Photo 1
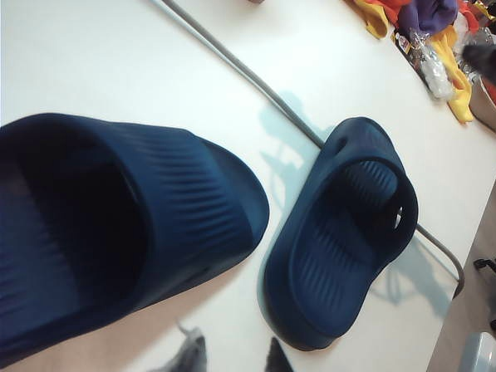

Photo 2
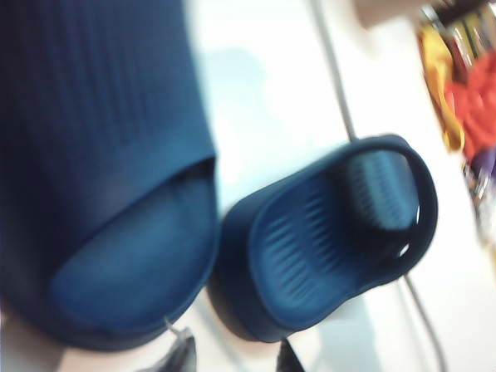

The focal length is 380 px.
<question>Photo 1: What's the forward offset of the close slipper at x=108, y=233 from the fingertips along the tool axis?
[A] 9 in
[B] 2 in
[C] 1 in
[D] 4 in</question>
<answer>D</answer>
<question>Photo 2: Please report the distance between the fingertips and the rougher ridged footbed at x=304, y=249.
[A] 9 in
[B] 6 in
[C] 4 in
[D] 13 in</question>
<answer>B</answer>
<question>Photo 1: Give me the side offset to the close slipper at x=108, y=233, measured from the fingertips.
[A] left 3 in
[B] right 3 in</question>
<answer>A</answer>
